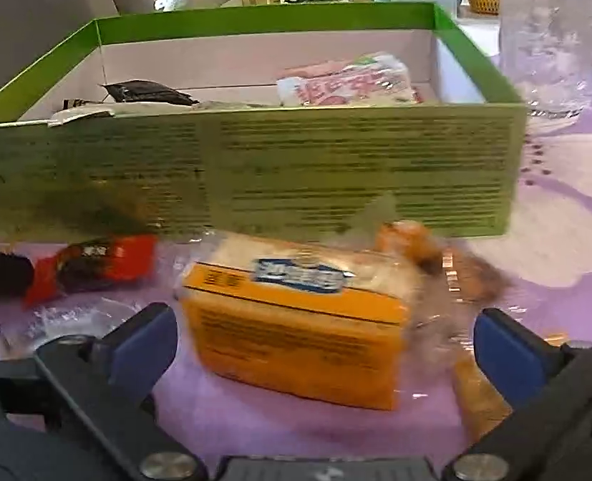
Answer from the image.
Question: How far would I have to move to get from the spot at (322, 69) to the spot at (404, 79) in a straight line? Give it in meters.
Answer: Approximately 0.051 meters.

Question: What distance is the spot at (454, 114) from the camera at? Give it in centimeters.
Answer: Approximately 20.6 centimeters.

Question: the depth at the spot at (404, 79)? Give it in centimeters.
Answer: Approximately 26.2 centimeters.

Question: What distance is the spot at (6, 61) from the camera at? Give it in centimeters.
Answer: Approximately 69.4 centimeters.

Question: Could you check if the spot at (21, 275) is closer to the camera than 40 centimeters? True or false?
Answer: True.

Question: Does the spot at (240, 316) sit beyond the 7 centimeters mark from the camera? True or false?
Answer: True.

